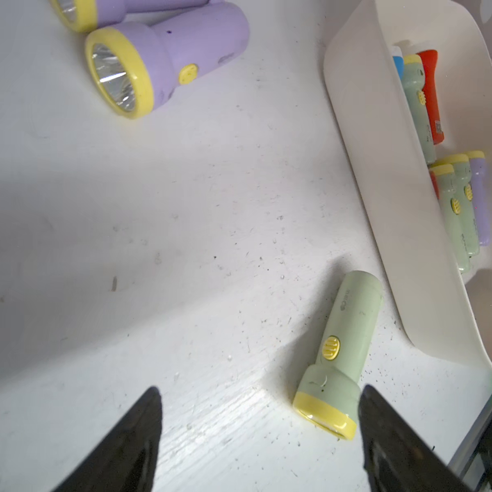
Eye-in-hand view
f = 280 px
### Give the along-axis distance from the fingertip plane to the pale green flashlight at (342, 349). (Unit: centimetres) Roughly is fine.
9 cm

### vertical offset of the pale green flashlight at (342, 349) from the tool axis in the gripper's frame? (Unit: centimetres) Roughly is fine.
down 8 cm

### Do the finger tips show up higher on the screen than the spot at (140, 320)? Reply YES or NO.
NO

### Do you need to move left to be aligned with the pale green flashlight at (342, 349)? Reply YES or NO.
NO

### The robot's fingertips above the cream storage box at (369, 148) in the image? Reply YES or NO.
NO

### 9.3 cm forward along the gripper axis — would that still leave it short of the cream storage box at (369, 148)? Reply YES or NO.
YES

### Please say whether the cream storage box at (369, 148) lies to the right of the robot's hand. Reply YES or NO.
YES

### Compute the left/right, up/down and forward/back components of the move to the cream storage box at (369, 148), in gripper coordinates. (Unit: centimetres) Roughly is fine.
right 11 cm / up 4 cm / forward 22 cm

